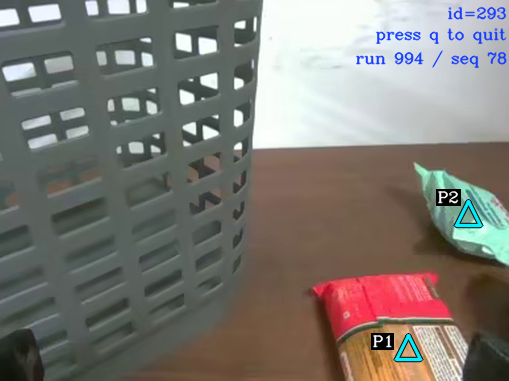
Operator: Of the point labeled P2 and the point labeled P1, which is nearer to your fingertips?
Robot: point labeled P1
